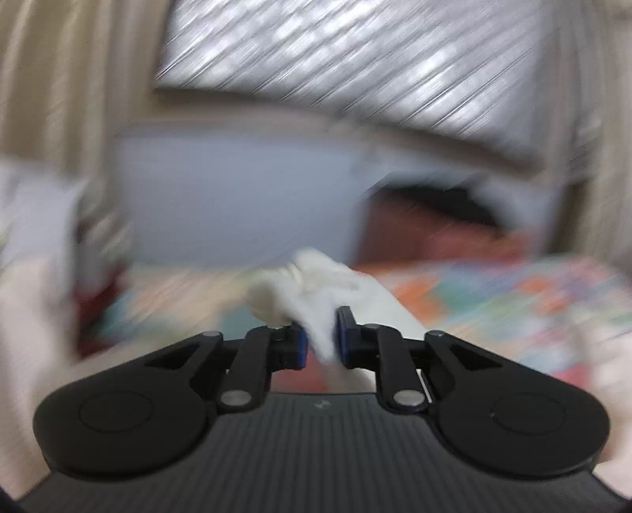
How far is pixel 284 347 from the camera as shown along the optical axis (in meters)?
0.099

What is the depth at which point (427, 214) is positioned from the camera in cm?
59.9

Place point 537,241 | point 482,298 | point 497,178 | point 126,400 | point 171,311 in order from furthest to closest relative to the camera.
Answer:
point 537,241, point 497,178, point 482,298, point 171,311, point 126,400

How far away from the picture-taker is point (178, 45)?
46.4 cm

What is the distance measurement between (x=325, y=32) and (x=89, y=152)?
589 millimetres

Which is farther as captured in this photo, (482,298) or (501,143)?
(501,143)

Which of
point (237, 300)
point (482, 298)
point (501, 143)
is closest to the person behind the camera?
point (237, 300)

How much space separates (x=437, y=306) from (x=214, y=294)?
30.0 centimetres

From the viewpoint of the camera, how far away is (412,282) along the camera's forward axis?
0.439 metres

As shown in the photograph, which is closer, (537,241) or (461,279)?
(461,279)

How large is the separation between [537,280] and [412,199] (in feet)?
1.123

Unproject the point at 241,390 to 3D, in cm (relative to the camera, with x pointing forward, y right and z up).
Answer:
(6.3, -1.9, -3.4)

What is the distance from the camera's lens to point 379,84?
0.647 meters

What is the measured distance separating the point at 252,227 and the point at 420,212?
0.413 meters

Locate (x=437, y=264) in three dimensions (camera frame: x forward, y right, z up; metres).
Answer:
(0.561, 0.233, -0.033)

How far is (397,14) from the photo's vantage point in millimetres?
565

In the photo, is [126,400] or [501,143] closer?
[126,400]

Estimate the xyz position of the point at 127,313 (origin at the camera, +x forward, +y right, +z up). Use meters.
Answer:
(0.263, -0.209, -0.071)

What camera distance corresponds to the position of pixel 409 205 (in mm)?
644

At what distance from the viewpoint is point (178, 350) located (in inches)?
3.24

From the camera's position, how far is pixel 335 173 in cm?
74.5

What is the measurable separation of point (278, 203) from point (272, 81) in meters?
0.304

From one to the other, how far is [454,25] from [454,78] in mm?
184
